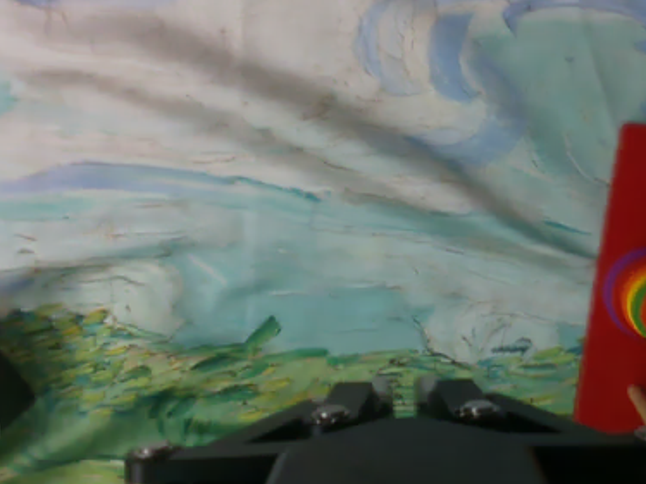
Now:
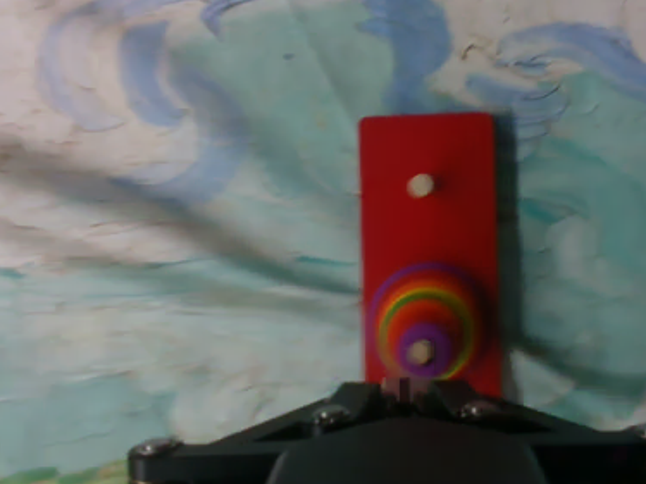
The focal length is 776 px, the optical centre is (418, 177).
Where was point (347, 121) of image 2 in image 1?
[608, 120]
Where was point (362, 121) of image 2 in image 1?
[626, 124]
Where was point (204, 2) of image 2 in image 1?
[507, 2]
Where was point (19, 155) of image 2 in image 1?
[332, 105]
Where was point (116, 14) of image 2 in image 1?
[431, 1]
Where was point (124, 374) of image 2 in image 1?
[393, 289]
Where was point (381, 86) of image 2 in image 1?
[643, 97]
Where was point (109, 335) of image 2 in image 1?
[385, 258]
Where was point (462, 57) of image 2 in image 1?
out of view
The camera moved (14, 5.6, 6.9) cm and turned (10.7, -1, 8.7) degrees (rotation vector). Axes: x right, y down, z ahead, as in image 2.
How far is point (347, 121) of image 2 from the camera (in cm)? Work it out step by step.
In image 1: (608, 120)
Lens distortion: small
With the camera's turn undone = (608, 120) rotated by (-10.7, 1, -8.7) degrees = (623, 236)
Parallax in x = 623 − 347 = 276 px
Pixels from centre = 623 − 418 = 205 px
Depth = (focal length × move right − pixels from centre × move ahead) / parallax = (776 × 14 − 205 × 6.9) / 276 = (10864 − 1414.5) / 276 = 9449.5 / 276 = 34.2 cm
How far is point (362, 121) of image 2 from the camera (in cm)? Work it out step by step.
In image 1: (626, 124)
Lens distortion: small
With the camera's turn undone = (626, 124) rotated by (-10.7, 1, -8.7) degrees = (641, 237)
Parallax in x = 641 − 362 = 279 px
Pixels from centre = 641 − 418 = 223 px
Depth = (focal length × move right − pixels from centre × move ahead) / parallax = (776 × 14 − 223 × 6.9) / 279 = (10864 − 1538.7) / 279 = 9325.3 / 279 = 33.4 cm
